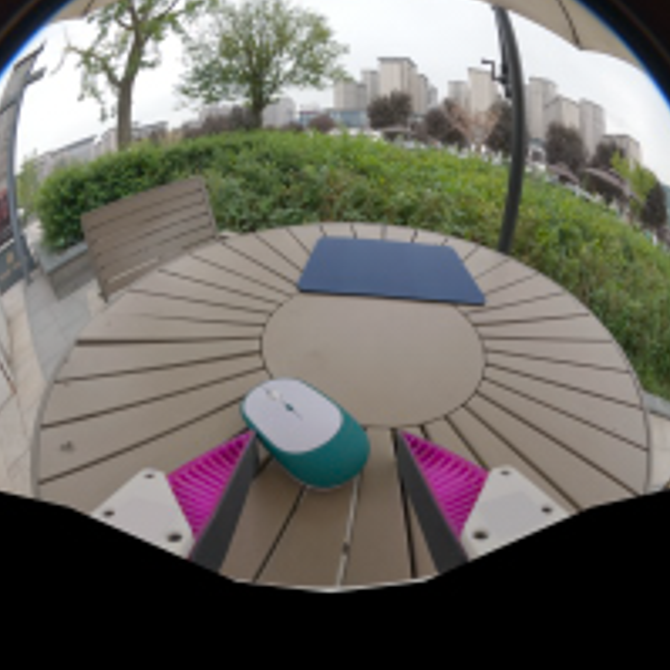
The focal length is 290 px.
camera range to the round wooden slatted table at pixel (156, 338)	293 mm
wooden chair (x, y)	(149, 230)
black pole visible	yes
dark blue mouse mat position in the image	(392, 271)
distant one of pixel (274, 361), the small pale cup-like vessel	not visible
